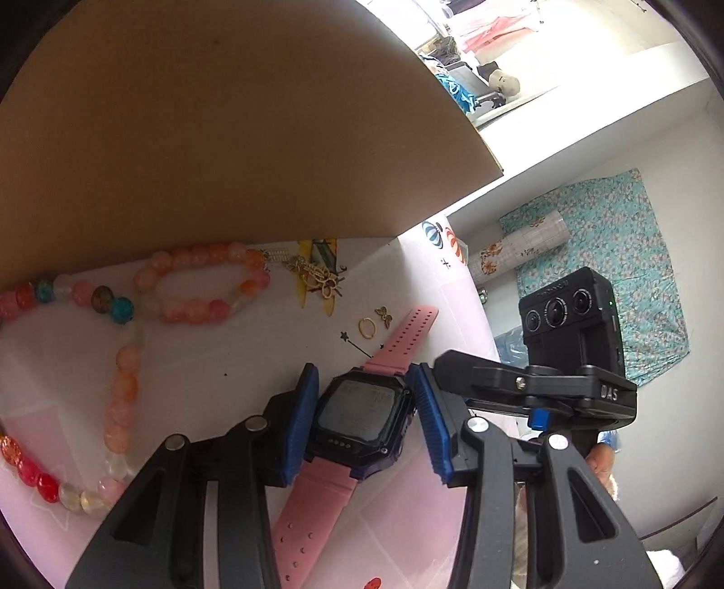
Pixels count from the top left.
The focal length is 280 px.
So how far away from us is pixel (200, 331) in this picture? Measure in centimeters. 11.9 cm
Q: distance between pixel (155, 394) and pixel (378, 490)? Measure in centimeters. 14.5 cm
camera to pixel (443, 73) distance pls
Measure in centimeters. 102.0 cm
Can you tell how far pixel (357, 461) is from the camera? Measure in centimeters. 10.8 cm
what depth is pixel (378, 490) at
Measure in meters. 0.155 m
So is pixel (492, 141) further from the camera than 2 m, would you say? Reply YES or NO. NO
